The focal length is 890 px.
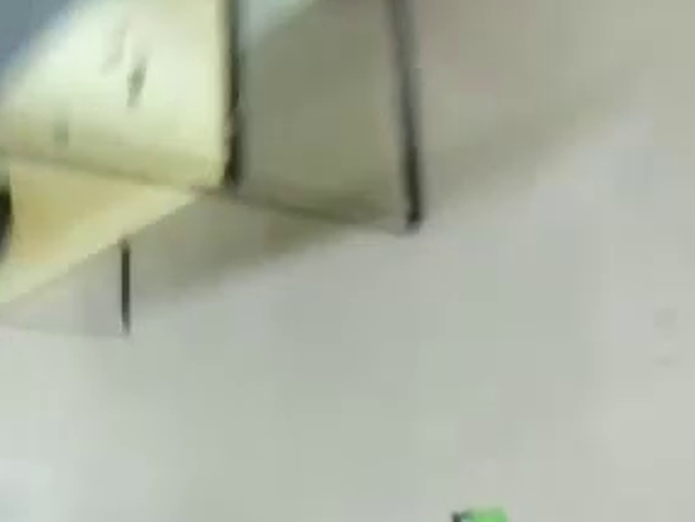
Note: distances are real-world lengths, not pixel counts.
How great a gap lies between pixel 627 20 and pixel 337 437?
0.37 meters

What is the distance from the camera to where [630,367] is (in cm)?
47.8

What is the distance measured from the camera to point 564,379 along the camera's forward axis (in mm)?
511

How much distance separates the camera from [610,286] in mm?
496

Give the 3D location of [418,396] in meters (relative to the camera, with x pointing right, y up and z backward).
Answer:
(0.050, -0.092, -0.606)

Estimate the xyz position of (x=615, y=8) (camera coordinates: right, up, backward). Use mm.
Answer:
(170, 153, -520)

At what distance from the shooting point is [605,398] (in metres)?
0.49

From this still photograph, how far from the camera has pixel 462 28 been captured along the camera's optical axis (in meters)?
0.63

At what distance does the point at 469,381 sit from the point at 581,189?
0.14 meters

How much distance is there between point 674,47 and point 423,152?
211 mm

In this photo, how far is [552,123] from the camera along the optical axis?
54.9 centimetres

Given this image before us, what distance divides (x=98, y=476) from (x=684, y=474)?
0.70 meters

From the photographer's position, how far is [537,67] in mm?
566

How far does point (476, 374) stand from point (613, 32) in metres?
0.23

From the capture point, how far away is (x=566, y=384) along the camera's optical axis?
509 millimetres

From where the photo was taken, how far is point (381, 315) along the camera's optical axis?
649 millimetres

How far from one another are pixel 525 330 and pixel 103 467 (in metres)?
0.58

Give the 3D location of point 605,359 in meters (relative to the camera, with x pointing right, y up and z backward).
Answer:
(0.149, -0.054, -0.492)
